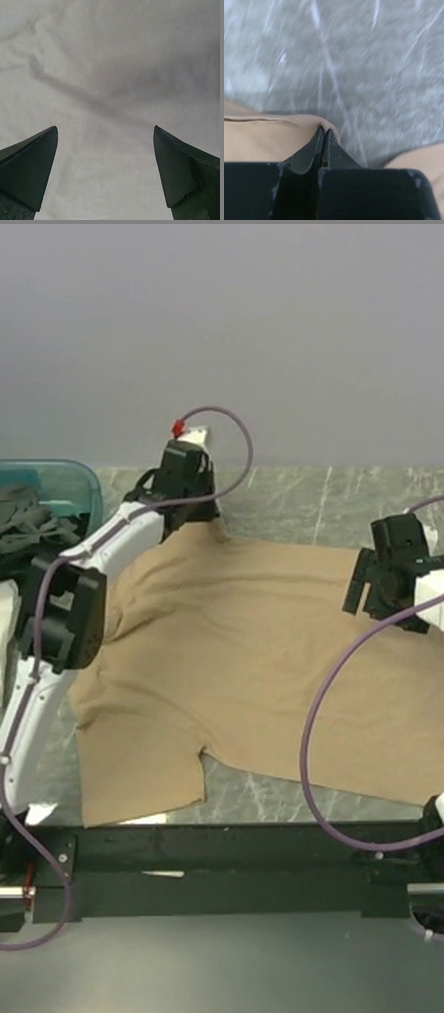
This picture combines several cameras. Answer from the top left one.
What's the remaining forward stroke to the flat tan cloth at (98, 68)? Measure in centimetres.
6.9 centimetres
